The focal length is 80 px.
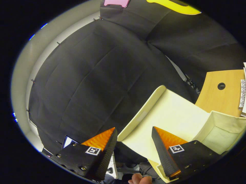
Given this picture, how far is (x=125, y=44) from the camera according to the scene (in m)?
0.667

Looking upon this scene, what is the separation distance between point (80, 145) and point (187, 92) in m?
0.959

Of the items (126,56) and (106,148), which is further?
(126,56)

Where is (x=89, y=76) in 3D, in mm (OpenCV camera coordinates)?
(-288, -150, 676)

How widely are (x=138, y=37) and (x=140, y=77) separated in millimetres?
482

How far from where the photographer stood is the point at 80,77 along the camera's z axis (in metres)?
0.671

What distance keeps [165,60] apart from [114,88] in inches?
21.83

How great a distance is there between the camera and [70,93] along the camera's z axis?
0.672 m

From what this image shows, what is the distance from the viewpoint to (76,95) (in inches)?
26.55

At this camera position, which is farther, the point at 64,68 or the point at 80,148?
the point at 64,68

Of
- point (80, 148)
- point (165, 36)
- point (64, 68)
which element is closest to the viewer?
point (80, 148)

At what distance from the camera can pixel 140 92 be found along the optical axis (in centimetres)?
69.9

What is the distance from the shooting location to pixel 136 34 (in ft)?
2.091

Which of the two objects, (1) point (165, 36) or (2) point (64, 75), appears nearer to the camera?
(1) point (165, 36)

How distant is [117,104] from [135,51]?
1.847ft

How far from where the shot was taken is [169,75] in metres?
0.686

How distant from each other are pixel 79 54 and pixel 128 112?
2.561 feet

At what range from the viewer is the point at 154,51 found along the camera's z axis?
0.673 metres

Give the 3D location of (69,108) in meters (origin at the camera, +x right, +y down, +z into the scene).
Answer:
(-0.523, 0.174, 0.677)

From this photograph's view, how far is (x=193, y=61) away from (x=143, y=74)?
458mm

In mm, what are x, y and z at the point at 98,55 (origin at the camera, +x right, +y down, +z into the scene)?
(-232, -378, 671)

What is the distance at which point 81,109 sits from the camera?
2.237ft

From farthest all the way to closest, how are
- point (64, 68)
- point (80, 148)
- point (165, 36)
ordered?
1. point (64, 68)
2. point (165, 36)
3. point (80, 148)
